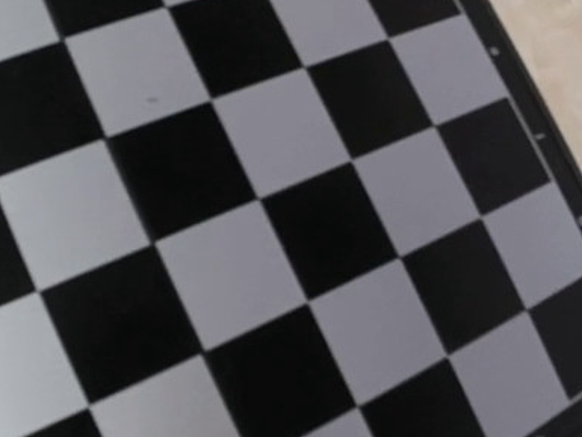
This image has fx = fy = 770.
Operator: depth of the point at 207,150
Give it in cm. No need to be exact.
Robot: 21 cm
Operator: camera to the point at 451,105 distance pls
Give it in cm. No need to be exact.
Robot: 24 cm
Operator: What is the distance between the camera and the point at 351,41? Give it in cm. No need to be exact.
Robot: 23 cm
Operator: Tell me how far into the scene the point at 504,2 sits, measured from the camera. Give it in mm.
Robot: 280 mm
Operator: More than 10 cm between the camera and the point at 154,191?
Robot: yes
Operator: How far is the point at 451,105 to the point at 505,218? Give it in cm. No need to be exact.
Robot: 4 cm
